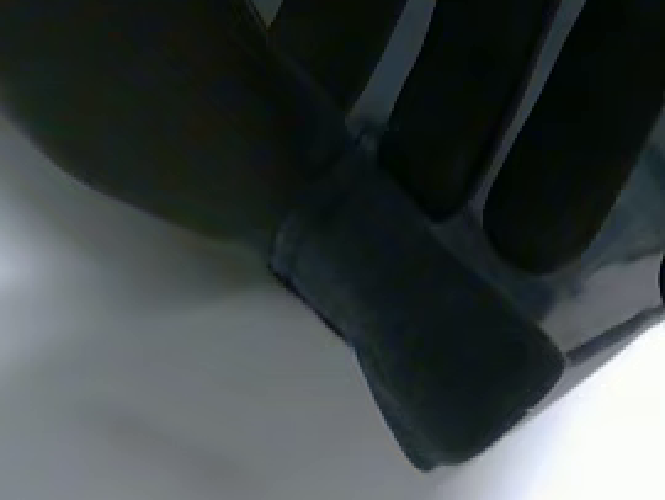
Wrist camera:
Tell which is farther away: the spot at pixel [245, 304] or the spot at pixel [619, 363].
The spot at pixel [619, 363].
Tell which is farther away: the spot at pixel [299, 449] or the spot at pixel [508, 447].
The spot at pixel [508, 447].
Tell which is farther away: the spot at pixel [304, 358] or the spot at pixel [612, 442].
The spot at pixel [612, 442].
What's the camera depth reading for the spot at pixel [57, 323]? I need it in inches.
7.0 inches.
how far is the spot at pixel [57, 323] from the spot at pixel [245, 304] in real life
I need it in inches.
1.7 inches.
